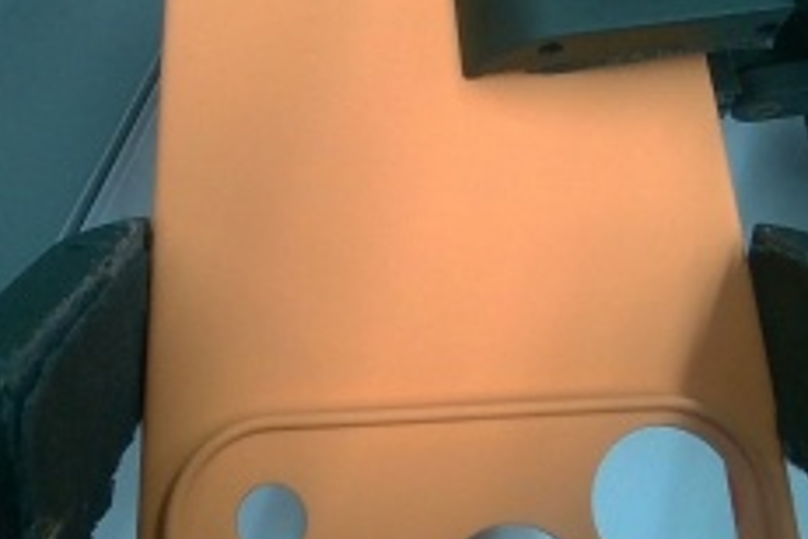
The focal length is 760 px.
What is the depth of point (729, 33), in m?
0.084
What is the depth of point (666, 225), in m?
0.088
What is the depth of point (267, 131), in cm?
9.3
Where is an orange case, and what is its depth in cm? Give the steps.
Location: (456, 288)
Endpoints: (159, 217), (736, 217)
Size in the image = 736 − 159 = 577 px
Actual size ≈ 6.8 cm
Distance from the camera = focal length × actual size / size in the image = 760 × 6.8 / 577 = 9.0 cm
